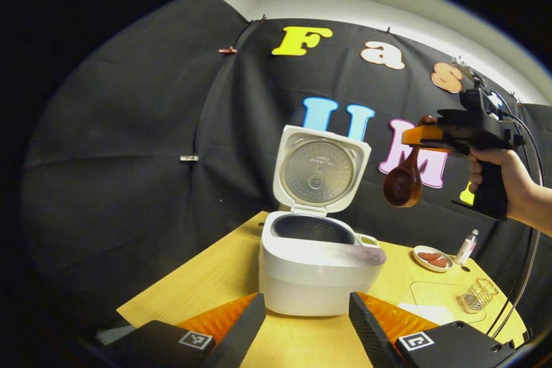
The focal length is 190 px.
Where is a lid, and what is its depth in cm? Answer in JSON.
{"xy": [321, 156], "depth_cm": 49.0}
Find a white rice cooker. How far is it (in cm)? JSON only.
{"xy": [321, 260], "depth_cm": 28.5}
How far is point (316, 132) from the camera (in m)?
0.439
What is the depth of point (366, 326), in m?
0.097
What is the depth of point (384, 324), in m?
0.090
